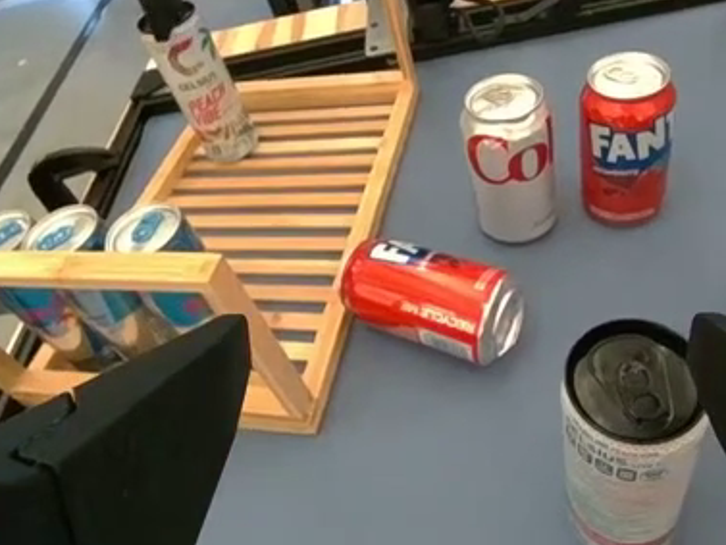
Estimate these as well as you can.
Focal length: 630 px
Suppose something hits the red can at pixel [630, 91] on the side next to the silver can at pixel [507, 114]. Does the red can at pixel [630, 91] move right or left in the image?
right
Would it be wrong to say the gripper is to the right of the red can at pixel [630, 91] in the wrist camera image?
yes
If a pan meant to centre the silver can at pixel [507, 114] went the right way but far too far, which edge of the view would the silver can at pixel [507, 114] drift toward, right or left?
left
